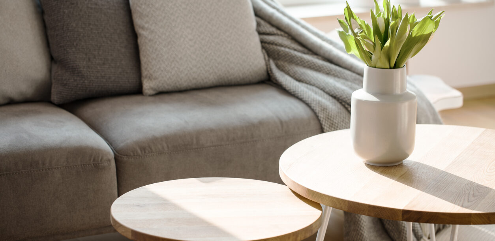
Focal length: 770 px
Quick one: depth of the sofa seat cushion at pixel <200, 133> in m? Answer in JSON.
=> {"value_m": 2.50}
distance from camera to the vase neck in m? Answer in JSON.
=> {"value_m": 1.87}
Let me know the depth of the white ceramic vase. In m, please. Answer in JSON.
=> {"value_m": 1.87}
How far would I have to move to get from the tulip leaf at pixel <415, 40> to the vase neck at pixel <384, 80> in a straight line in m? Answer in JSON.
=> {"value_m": 0.12}
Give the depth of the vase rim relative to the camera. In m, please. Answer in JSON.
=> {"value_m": 1.86}
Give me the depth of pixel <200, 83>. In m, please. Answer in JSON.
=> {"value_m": 2.98}
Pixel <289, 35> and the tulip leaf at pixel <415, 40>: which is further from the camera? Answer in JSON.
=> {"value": "pixel <289, 35>"}
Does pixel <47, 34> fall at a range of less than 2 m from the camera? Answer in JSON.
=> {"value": false}
